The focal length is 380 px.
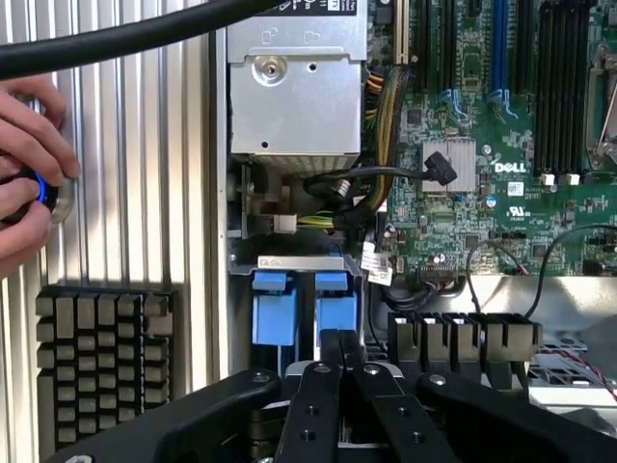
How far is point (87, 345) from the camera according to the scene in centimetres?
33.4

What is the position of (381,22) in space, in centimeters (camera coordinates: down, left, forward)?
(-17.7, -6.1, 31.3)

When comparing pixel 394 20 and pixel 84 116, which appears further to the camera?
pixel 84 116

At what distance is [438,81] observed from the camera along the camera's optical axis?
0.319m

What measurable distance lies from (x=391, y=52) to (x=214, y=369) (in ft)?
1.066

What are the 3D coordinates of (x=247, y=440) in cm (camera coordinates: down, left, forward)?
(5.6, 1.7, 10.2)

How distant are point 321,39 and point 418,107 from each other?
17.2cm

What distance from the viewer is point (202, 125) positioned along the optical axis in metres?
0.351

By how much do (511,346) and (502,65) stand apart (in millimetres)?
223

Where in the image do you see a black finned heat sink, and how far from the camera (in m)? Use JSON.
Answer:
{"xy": [101, 362], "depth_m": 0.333}

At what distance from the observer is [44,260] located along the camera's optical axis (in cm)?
36.7

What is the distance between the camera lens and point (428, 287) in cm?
32.8

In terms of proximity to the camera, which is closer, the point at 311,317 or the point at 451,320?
the point at 311,317

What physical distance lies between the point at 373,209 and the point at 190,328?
21.6 centimetres

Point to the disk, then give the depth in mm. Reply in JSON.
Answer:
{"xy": [275, 313], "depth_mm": 199}

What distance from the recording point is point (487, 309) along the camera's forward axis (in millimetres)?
344

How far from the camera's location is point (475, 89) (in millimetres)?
320

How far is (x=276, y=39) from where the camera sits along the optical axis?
0.582 ft
